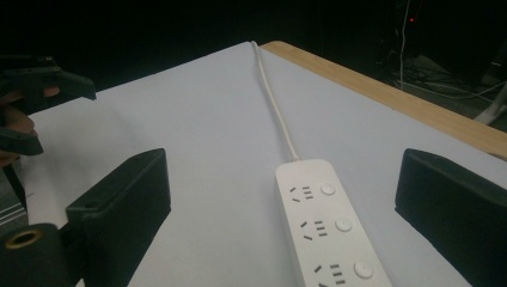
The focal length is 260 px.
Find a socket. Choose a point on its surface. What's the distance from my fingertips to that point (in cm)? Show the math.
Where the fingertips would meet: pixel (273, 158), depth ≈ 11.2 cm
Socket: pixel (333, 255), depth ≈ 22.3 cm
Forward = object depth − fingertip depth = 22.3 − 11.2 = 11.1 cm
Right of the fingertips ≈ 6.0 cm
Down from the fingertips ≈ 9.0 cm
Distance = √(forward² + right² + down²) = √(11.1² + 6.0² + 9.0²) = 15.5 cm
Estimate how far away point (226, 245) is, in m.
0.266
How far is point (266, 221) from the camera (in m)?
0.284
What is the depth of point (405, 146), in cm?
36.0
